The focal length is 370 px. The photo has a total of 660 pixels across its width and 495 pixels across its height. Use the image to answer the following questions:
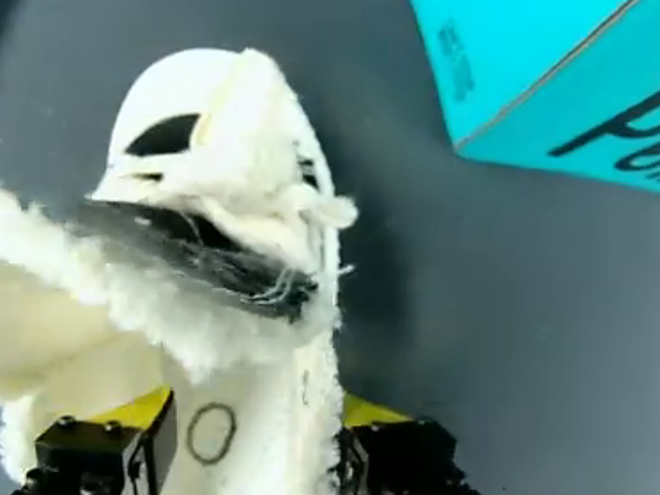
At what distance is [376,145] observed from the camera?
193 millimetres

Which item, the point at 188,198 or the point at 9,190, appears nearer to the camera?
the point at 188,198

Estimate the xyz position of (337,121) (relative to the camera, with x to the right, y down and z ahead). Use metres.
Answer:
(0.005, -0.066, 0.191)

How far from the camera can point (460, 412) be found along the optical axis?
18.5cm

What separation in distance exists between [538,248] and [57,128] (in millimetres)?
292

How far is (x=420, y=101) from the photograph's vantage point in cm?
20.1

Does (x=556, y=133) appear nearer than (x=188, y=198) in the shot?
No

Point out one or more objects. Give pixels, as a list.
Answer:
- shoe (197, 246)

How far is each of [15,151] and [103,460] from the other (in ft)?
0.660

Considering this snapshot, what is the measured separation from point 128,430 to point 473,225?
0.611 ft

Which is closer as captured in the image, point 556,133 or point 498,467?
point 556,133

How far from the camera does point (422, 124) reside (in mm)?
199

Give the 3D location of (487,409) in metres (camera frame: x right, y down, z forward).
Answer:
(0.095, 0.089, 0.188)

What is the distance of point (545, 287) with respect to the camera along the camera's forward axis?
20.2 centimetres

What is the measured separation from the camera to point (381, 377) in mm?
180

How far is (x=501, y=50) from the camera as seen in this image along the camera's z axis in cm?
13.6

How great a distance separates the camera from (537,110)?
0.138 metres

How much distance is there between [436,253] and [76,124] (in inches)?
8.25
